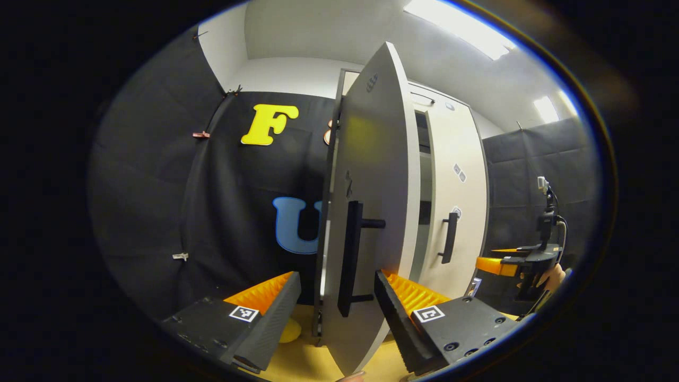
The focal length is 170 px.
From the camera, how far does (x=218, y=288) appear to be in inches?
23.47

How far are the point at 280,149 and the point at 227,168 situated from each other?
0.31m

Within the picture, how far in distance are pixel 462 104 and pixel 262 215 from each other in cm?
109.9

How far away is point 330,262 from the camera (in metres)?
0.35

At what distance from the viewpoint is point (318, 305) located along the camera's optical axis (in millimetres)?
374

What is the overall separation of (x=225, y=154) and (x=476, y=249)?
3.880ft

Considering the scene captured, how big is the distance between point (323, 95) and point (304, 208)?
0.89 metres

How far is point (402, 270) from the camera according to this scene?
0.409ft

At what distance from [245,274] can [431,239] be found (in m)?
0.83

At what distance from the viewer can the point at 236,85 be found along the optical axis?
2.797 ft

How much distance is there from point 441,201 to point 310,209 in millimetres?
605

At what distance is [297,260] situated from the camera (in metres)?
0.77

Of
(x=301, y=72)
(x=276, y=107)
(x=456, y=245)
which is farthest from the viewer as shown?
(x=301, y=72)

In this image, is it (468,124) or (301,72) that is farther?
(301,72)

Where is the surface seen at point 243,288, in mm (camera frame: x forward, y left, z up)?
(647, 489, -560)

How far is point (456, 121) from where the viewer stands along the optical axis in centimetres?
46.0

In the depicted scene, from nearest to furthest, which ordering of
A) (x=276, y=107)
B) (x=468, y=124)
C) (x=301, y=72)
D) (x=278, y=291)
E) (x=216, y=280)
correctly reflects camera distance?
1. (x=278, y=291)
2. (x=468, y=124)
3. (x=216, y=280)
4. (x=276, y=107)
5. (x=301, y=72)

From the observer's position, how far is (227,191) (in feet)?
2.35

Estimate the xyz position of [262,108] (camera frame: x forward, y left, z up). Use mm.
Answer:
(846, 461, 588)

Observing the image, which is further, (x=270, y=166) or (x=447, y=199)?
(x=270, y=166)

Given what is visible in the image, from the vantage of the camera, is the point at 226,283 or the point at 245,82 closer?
the point at 226,283

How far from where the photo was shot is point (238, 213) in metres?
0.72

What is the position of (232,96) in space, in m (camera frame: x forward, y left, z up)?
(0.793, 0.705, 0.729)
